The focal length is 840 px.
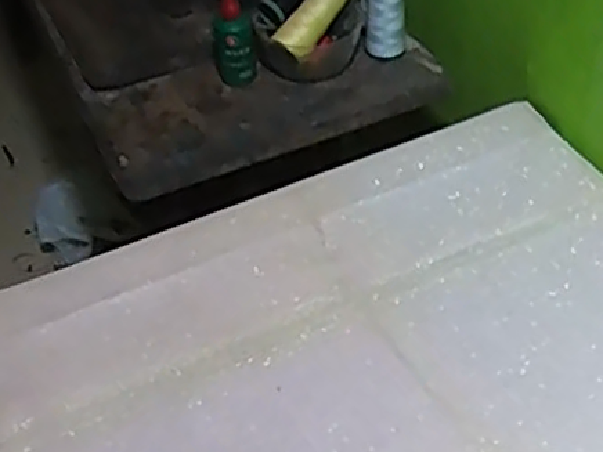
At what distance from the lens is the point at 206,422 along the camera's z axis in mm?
661

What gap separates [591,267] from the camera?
74.4 cm

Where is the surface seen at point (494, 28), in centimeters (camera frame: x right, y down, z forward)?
(21.9, -22.4, 95.5)

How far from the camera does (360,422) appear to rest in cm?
65.2

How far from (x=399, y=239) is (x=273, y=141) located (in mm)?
210

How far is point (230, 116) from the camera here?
3.074 ft

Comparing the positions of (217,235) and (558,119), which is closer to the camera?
(217,235)

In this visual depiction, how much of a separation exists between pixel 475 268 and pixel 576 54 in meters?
0.258

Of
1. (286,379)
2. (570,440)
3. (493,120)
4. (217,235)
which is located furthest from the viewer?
(493,120)

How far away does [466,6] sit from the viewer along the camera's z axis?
0.997 meters

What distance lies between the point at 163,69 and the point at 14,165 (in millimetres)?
1378

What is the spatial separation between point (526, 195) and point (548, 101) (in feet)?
0.477

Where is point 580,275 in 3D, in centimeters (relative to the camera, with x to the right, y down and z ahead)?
(24.8, 4.4, 73.6)

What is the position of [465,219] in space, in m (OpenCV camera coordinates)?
(0.155, -0.006, 0.788)

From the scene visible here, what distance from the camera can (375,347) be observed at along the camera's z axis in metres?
0.704

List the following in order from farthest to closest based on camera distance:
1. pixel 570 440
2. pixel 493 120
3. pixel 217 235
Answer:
pixel 493 120 → pixel 217 235 → pixel 570 440

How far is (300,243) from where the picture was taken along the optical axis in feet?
2.553

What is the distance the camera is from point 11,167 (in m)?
2.262

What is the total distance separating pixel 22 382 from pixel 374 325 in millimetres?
297

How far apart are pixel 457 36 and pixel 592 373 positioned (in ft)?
1.612

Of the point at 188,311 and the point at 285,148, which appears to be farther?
the point at 285,148

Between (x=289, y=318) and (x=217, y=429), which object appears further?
(x=289, y=318)

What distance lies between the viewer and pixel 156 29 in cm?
105.8
